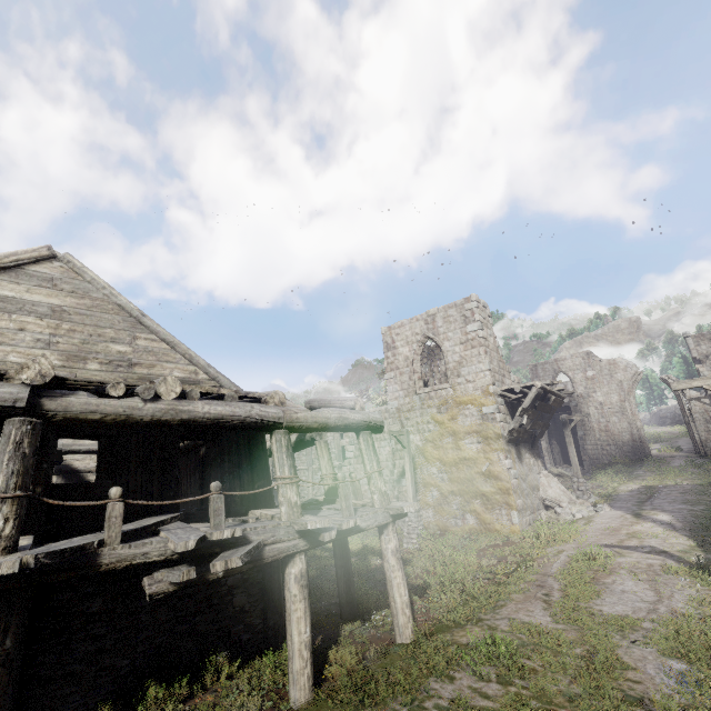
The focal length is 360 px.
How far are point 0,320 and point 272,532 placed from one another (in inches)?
274

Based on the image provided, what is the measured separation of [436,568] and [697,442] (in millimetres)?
30347

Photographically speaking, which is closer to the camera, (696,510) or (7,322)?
(7,322)

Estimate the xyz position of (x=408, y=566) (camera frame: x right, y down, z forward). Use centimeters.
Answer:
(207, 826, 1395)

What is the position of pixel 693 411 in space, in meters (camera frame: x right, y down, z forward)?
(28.20, 4.68, 29.64)

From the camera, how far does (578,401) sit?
1271 inches

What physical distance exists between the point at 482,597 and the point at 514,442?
9783 millimetres

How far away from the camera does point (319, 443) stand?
35.2 feet

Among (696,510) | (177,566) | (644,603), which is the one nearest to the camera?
(177,566)

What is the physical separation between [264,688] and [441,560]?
8.14 meters

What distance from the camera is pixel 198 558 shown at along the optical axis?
5.92m

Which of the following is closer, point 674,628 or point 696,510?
point 674,628

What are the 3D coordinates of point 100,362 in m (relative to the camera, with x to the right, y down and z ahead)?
(-5.75, 0.16, 8.02)

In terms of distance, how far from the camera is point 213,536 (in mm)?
5637

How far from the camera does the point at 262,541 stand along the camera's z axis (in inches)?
248

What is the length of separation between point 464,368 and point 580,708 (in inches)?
549

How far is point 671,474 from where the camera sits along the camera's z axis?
2186 centimetres

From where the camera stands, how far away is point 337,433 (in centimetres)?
2933

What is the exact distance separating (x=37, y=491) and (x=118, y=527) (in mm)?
2213

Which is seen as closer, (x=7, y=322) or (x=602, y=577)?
(x=7, y=322)

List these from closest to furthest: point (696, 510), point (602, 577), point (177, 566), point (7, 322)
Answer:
point (177, 566) → point (7, 322) → point (602, 577) → point (696, 510)

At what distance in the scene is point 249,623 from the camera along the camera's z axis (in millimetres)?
7742

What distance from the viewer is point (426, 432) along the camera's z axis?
1866cm
